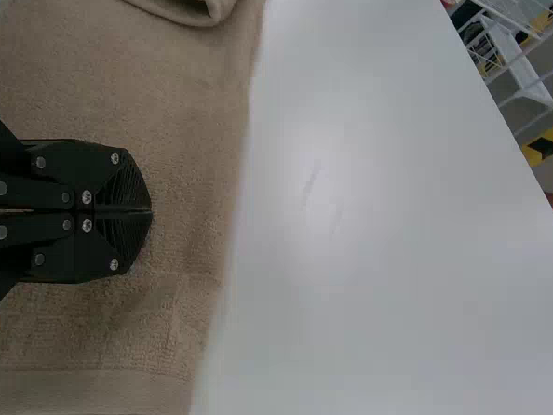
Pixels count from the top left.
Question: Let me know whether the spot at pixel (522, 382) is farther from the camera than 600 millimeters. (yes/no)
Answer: No.

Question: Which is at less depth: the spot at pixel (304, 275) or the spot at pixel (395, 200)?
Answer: The spot at pixel (304, 275).

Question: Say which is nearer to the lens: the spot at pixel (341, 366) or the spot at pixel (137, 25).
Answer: The spot at pixel (341, 366).

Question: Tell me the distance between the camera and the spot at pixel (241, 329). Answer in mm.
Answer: 211 millimeters.

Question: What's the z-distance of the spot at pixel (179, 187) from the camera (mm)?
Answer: 221 millimeters.

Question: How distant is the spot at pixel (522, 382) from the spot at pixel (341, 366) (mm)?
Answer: 171 millimeters.

